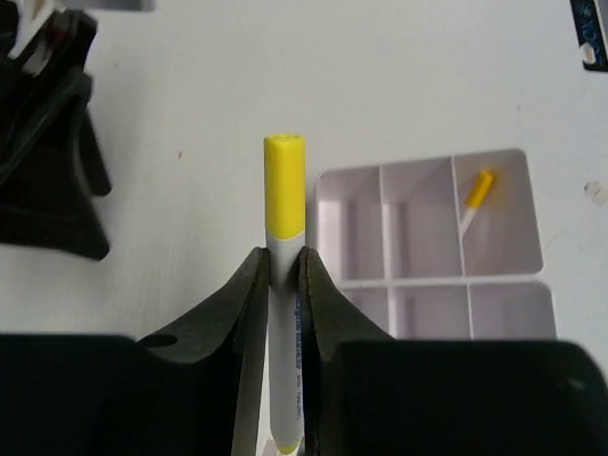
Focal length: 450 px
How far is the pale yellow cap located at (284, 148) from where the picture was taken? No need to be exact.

about 0.13 meters

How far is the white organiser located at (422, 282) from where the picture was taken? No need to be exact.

about 0.32 meters

